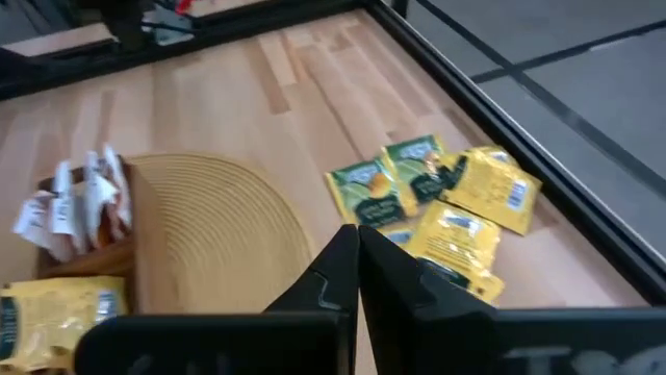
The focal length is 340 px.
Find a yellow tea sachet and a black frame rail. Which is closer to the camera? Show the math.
Yellow tea sachet: at (370, 201), depth ≈ 31.6 cm
Black frame rail: at (60, 68), depth ≈ 49.1 cm
Comparison: 31.6 < 49.1
Answer: yellow tea sachet
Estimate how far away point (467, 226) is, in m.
0.285
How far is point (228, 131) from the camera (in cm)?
40.1
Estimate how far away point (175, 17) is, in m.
0.512
